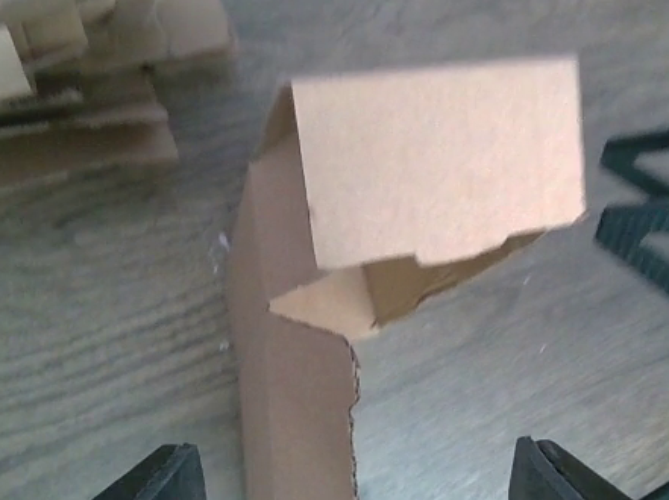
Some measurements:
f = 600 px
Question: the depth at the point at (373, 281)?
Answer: 37.5cm

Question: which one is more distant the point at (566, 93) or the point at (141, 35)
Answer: The point at (141, 35)

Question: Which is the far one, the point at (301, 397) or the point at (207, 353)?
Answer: The point at (207, 353)

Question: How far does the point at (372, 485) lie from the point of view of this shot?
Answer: 36.0cm

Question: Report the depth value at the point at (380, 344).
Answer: 38.1cm

